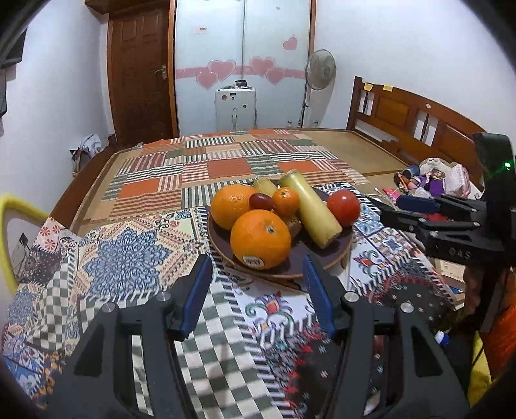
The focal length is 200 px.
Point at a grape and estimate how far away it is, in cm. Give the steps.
Location: (260, 201)
Edge pixels: (249, 201), (273, 202)
Size in pixels = √((273 − 249)² + (202 − 201)²) = 24 px
Actual size ≈ 2.7 cm
Depth = focal length × actual size ÷ size in pixels = 200 × 2.7 ÷ 24 = 22.5 cm
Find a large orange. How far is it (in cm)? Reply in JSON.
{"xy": [260, 238], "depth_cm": 18.0}
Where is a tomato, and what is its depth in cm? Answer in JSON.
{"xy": [343, 208], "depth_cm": 23.1}
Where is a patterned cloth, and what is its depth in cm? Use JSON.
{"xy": [135, 258], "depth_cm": 22.5}
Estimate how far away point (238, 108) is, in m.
1.581
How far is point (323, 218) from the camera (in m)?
0.221
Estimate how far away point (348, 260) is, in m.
0.233
